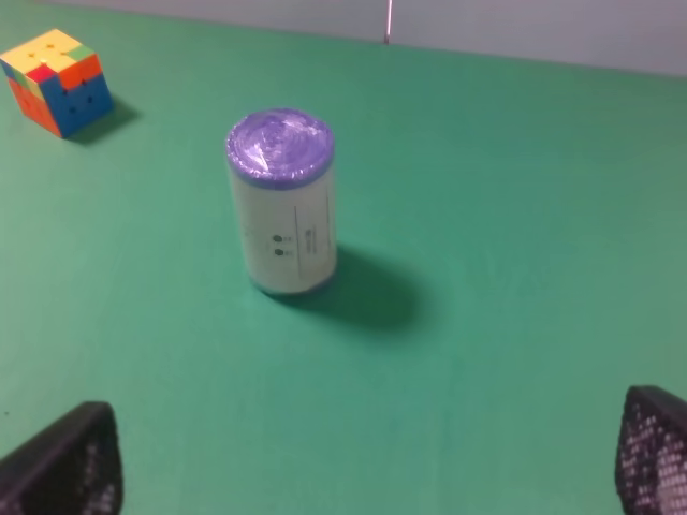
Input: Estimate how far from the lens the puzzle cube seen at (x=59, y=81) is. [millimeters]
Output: Approximately 523mm
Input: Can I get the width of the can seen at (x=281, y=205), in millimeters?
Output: Approximately 59mm
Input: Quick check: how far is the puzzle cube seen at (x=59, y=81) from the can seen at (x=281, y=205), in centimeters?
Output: Approximately 26.6cm
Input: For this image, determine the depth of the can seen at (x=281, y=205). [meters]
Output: Approximately 0.373m
